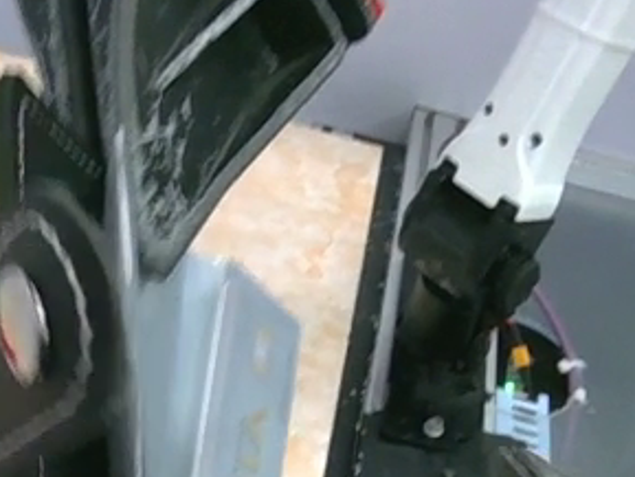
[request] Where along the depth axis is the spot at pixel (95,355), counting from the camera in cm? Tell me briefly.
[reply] Estimated at 13.2 cm.
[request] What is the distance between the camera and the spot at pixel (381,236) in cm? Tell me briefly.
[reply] It's 78.9 cm away.
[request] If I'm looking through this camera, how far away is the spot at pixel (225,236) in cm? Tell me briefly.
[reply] That's 75.2 cm.
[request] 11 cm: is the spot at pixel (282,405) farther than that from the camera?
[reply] yes
